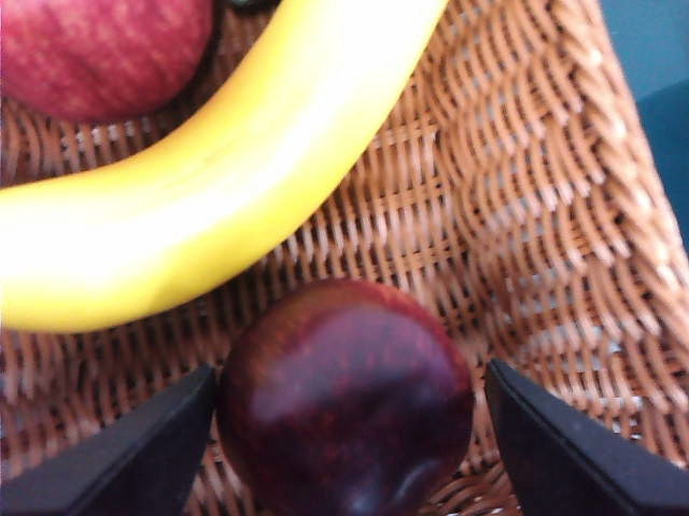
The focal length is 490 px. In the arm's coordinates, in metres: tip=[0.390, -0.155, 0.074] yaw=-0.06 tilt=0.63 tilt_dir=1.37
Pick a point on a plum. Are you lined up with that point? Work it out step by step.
Plum: pixel (345, 398)
Spot straight below the gripper: (356, 375)
Offset right in the picture ≈ -0.005 m
Offset up in the picture ≈ -0.005 m
Picture right, in the arm's axes = (cos(yaw), sin(yaw)) = (cos(-0.06), sin(-0.06)) = (0.998, -0.060)
Picture up, in the arm's axes = (-sin(yaw), cos(yaw)) = (0.060, 0.998)
Move = offset right × picture right + offset up × picture up = -0.005 × (0.998, -0.060) + (-0.005) × (0.060, 0.998) = (-0.005, -0.005) m
Goal = tip + move = (0.390, -0.155) + (-0.005, -0.005) = (0.385, -0.160) m
Length of the move = √((-0.005)² + (-0.005)²) = 0.007 m
Lined up (within 0.02 m)? 0.007 < 0.02, so yes
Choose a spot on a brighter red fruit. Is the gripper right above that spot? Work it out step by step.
Brighter red fruit: pixel (97, 48)
Spot straight below the gripper: (356, 375)
Offset right in the picture ≈ -0.063 m
Offset up in the picture ≈ 0.073 m
Picture right, in the arm's axes = (cos(yaw), sin(yaw)) = (cos(-0.06), sin(-0.06)) = (0.998, -0.060)
Picture up, in the arm's axes = (-sin(yaw), cos(yaw)) = (0.060, 0.998)
Move = offset right × picture right + offset up × picture up = -0.063 × (0.998, -0.060) + 0.073 × (0.060, 0.998) = (-0.058, 0.077) m
Goal = tip + move = (0.390, -0.155) + (-0.058, 0.077) = (0.332, -0.078) m
Length of the move = √((-0.058)² + 0.077²) = 0.096 m
Lined up (within 0.02 m)? 0.096 ≥ 0.02, so no
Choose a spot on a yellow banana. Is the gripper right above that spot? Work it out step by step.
Yellow banana: pixel (215, 183)
Spot straight below the gripper: (356, 375)
Offset right in the picture ≈ -0.037 m
Offset up in the picture ≈ 0.047 m
Picture right, in the arm's axes = (cos(yaw), sin(yaw)) = (cos(-0.06), sin(-0.06)) = (0.998, -0.060)
Picture up, in the arm's axes = (-sin(yaw), cos(yaw)) = (0.060, 0.998)
Move = offset right × picture right + offset up × picture up = -0.037 × (0.998, -0.060) + 0.047 × (0.060, 0.998) = (-0.034, 0.049) m
Goal = tip + move = (0.390, -0.155) + (-0.034, 0.049) = (0.356, -0.106) m
Length of the move = √((-0.034)² + 0.049²) = 0.060 m
Lined up (within 0.02 m)? 0.060 ≥ 0.02, so no
